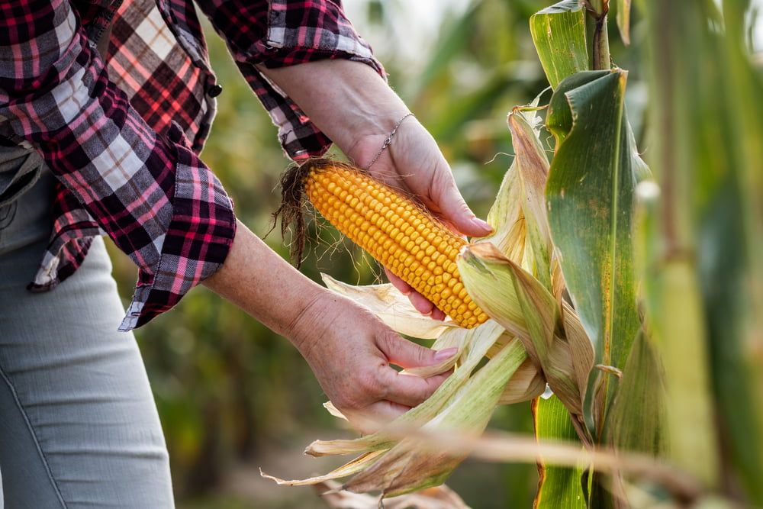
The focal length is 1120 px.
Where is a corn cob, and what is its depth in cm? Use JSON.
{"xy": [393, 234], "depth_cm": 80.6}
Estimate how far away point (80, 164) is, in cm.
76.1
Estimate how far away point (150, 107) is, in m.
0.915
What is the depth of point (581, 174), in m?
0.735
